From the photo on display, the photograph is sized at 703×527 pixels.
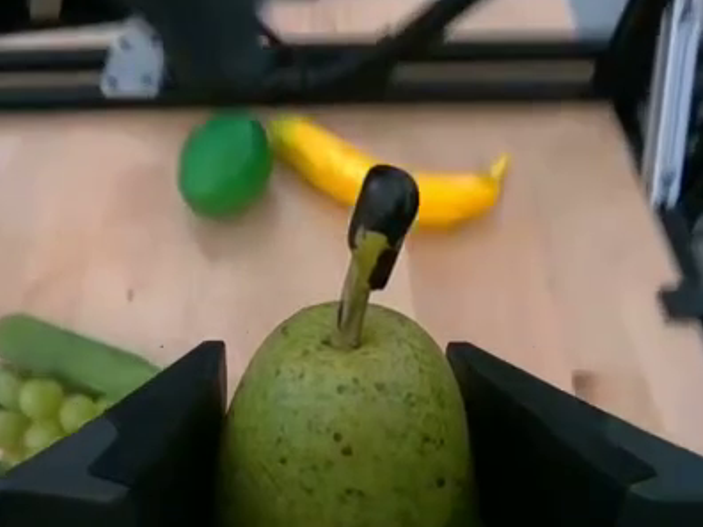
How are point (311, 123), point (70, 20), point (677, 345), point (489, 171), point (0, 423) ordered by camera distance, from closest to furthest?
point (70, 20), point (0, 423), point (677, 345), point (489, 171), point (311, 123)

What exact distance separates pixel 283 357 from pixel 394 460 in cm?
2.0

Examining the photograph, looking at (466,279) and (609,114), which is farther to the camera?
(609,114)

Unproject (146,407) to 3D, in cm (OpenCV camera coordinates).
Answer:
(-2.8, 1.9, 7.4)

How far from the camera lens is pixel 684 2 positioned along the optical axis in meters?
0.44

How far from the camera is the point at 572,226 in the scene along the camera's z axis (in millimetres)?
446

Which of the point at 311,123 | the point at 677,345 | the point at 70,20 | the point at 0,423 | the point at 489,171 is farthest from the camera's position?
the point at 311,123

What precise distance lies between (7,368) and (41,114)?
0.29m

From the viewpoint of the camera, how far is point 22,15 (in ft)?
0.54

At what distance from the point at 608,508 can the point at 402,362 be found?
0.092 feet

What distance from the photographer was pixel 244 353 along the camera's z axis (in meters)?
0.37

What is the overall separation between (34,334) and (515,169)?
0.37 metres

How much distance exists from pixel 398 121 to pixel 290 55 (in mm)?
114

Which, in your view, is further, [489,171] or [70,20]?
[489,171]

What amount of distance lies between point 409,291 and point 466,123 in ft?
0.59

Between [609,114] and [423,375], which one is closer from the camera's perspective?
[423,375]

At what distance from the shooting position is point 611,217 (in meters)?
0.45

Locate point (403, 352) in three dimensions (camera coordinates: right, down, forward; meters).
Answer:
(0.007, 0.012, 0.080)

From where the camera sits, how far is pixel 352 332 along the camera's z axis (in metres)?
0.08

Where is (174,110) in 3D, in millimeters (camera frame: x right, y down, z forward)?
(-159, -137, 502)

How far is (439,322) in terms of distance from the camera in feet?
1.29

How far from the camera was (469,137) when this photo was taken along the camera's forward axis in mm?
495

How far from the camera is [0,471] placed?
0.915 ft
